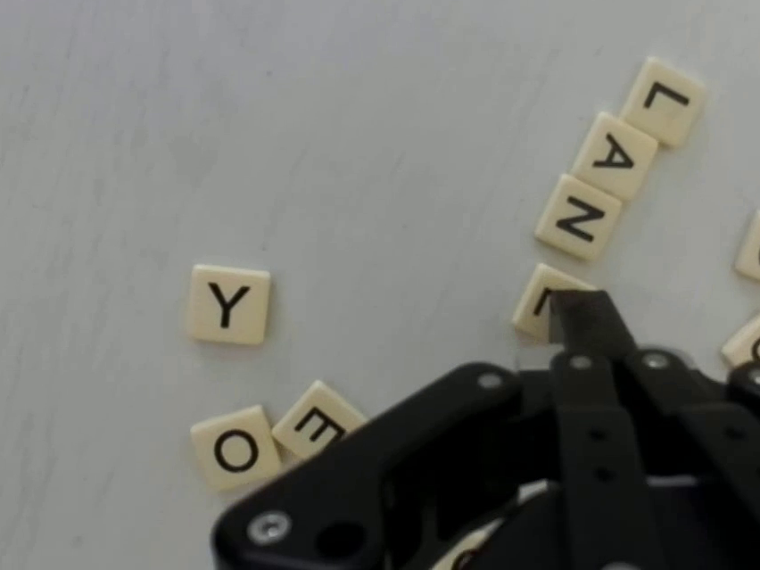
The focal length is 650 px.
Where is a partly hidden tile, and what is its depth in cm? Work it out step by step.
Position in the image: (235, 448)
Opposite edges: (198, 461), (272, 439)
Size in pixels = √((272 − 198)² + (461 − 439)²) = 77 px
Actual size ≈ 1.9 cm
Depth = focal length × actual size / size in pixels = 650 × 1.9 / 77 = 16.0 cm
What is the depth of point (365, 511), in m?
0.09
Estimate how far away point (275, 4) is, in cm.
15.9
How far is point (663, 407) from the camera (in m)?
0.11
